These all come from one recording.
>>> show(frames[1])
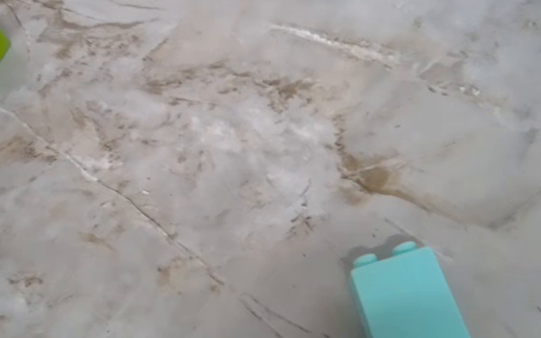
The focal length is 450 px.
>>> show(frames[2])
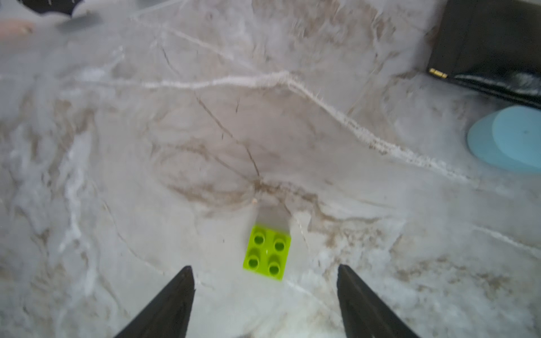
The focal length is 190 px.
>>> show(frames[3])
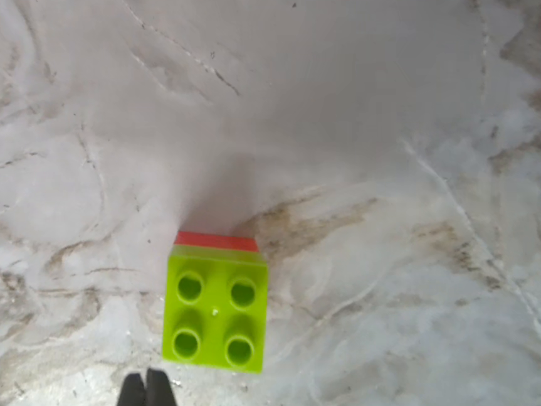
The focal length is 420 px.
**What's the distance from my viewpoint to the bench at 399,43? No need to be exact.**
That's 17 cm.

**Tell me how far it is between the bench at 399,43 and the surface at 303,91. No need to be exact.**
Approximately 4 cm.

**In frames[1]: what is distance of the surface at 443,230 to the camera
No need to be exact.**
I'd say 19 cm.

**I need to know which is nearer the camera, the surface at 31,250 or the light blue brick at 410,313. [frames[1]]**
The light blue brick at 410,313.

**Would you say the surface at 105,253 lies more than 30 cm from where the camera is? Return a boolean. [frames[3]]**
False

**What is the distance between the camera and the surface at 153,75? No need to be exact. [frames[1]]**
Depth: 24 cm.

